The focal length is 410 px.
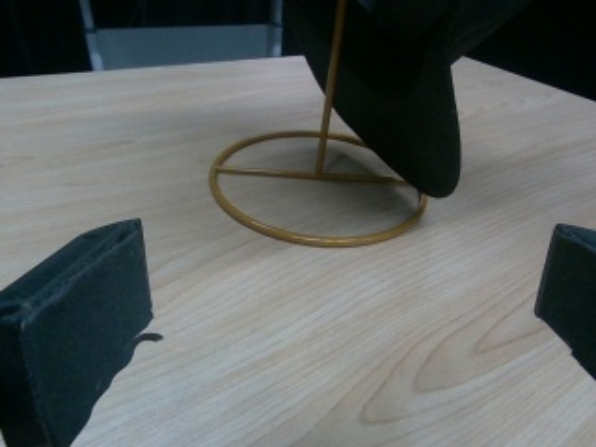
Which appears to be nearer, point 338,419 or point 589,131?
point 338,419

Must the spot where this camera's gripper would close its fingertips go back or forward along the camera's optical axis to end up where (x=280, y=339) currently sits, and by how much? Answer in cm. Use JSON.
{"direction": "forward", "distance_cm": 7.2}

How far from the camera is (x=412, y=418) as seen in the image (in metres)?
0.159

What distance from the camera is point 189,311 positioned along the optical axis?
0.194 metres

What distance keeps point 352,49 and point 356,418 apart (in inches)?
8.50

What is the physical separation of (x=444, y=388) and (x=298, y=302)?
7.7cm

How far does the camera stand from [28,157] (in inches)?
11.92

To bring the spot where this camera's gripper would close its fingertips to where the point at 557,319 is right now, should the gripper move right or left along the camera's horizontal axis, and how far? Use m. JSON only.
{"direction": "right", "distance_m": 0.042}

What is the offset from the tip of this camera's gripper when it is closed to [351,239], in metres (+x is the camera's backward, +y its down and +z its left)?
(-0.130, 0.002, -0.020)

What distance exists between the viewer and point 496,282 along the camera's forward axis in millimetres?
227

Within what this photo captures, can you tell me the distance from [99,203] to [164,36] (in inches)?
63.20

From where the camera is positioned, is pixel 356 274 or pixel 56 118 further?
pixel 56 118

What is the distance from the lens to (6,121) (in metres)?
0.348

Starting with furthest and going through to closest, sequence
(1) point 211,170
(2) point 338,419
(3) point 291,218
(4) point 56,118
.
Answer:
(4) point 56,118 > (1) point 211,170 > (3) point 291,218 > (2) point 338,419

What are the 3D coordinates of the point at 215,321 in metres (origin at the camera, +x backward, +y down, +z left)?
(-0.191, 0.046, 0.039)

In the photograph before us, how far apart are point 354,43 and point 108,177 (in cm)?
19.1

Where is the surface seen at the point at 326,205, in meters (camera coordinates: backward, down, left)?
(-0.276, -0.012, -0.020)

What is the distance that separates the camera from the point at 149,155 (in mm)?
318

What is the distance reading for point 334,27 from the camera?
24.1cm

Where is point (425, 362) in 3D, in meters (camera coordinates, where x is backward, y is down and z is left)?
(-0.181, 0.063, -0.058)

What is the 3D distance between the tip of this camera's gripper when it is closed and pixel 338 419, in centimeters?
8.2

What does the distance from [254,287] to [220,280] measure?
18 mm

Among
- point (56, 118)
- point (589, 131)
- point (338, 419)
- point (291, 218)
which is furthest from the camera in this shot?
point (589, 131)

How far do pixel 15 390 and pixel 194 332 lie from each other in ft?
0.438

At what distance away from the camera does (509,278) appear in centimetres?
23.0

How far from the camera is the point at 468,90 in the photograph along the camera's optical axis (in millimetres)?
525

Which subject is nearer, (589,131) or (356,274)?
(356,274)
